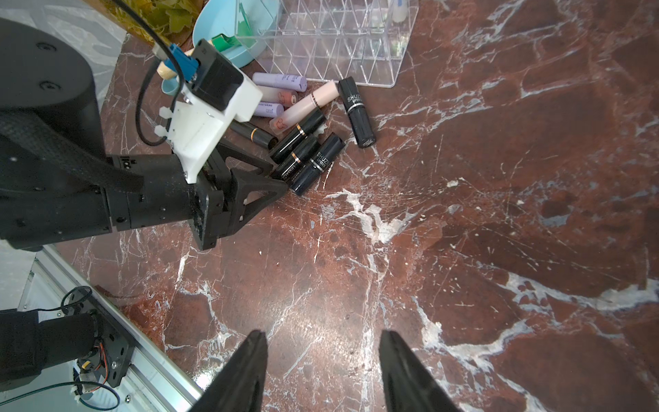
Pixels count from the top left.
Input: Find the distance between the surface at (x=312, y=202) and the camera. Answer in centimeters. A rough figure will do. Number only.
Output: 27
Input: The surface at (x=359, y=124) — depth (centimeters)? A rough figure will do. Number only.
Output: 24
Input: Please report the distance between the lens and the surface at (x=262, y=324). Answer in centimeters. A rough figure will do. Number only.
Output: 28
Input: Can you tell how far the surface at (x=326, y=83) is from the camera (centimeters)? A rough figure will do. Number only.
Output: 29
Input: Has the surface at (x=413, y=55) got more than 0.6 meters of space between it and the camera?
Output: No
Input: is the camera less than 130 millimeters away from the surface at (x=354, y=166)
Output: No
